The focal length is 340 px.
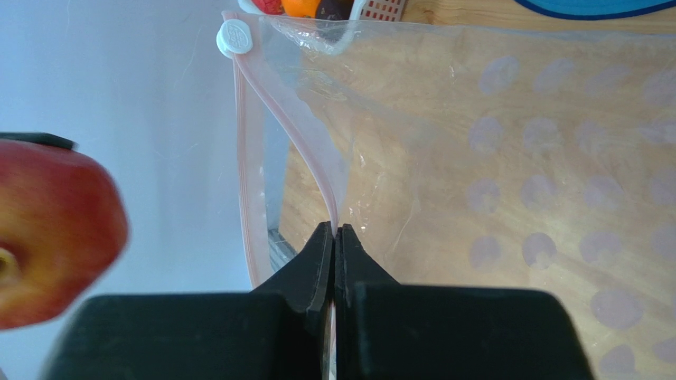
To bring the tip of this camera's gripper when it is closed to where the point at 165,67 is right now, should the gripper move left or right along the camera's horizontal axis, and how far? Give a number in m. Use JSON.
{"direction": "left", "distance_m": 0.283}

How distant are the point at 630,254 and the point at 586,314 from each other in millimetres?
69

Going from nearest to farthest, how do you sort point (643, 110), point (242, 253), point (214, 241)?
point (643, 110), point (214, 241), point (242, 253)

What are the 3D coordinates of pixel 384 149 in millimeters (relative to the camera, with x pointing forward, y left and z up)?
(413, -62, 47)

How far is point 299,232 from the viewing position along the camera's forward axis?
709 millimetres

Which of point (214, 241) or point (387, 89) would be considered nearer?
point (387, 89)

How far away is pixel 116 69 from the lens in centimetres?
53.4

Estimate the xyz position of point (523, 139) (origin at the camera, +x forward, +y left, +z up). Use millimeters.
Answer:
(334, -188, 49)

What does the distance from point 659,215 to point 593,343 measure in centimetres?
12.7

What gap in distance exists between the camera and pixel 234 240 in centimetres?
79.4

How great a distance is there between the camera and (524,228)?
13.48 inches

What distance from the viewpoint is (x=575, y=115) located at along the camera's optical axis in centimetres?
29.7

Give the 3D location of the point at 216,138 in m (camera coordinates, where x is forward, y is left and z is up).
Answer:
(0.666, 0.230, 0.099)

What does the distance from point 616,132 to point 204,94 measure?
595mm

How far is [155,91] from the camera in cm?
57.5

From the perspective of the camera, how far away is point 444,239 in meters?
0.42

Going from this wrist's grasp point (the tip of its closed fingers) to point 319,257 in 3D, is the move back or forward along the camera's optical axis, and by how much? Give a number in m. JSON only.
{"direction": "back", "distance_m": 0.049}

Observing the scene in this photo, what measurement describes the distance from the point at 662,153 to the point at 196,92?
628 mm

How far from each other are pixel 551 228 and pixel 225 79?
1.854ft

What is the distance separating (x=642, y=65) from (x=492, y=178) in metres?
0.15

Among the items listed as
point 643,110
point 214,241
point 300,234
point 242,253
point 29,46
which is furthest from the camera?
point 242,253

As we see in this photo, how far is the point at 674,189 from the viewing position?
252mm

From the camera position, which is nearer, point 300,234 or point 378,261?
point 378,261

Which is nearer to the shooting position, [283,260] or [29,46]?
[29,46]

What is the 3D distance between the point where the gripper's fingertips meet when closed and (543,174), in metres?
0.27

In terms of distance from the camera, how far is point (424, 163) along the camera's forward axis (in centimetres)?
42.8

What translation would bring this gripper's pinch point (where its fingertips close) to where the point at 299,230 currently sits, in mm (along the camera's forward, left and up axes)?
(559, 71, -69)
